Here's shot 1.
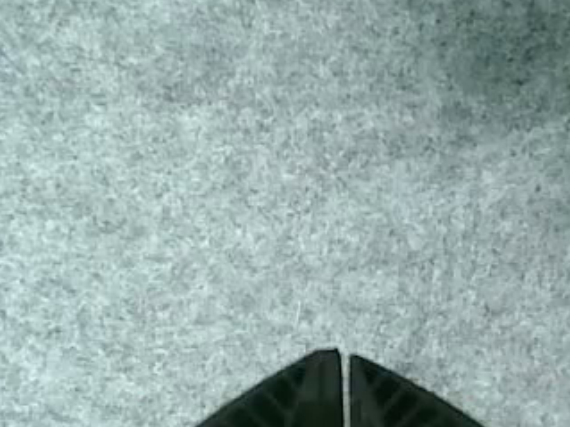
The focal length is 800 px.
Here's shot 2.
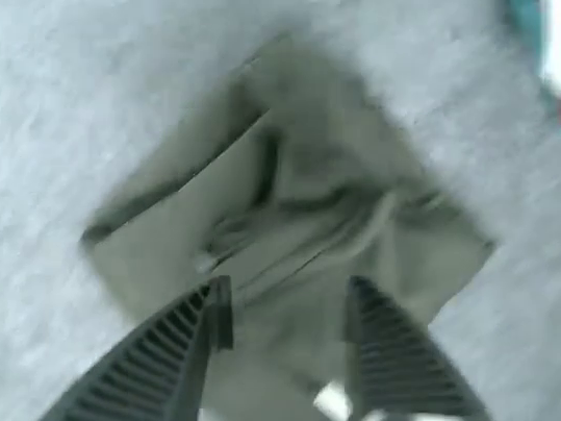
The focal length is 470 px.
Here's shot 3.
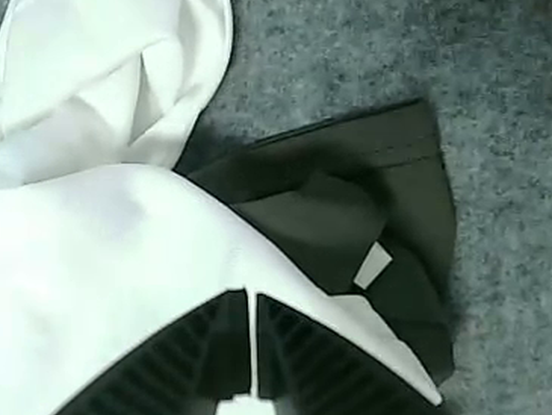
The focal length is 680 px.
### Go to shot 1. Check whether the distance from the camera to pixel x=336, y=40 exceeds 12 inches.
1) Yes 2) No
2

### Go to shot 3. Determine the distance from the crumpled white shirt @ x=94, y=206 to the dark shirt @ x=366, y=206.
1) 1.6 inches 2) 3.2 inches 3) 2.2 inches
2

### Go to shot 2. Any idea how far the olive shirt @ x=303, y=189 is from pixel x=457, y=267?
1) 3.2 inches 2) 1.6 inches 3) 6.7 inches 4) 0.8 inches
1

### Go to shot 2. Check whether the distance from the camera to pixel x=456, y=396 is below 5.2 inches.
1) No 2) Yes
2

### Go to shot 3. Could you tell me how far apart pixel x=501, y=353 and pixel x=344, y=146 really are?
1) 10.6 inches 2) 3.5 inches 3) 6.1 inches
2

